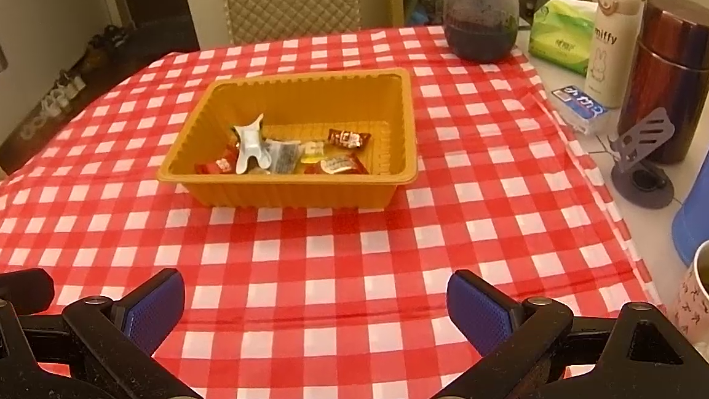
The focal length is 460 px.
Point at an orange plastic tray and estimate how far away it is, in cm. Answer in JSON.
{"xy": [298, 107], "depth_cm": 61.4}
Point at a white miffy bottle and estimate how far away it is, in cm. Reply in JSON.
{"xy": [619, 1], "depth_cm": 48.0}
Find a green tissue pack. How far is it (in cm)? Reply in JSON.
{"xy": [561, 34], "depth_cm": 65.8}
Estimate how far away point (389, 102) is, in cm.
58.6
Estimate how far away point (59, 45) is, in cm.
251.1
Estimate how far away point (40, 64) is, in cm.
233.7
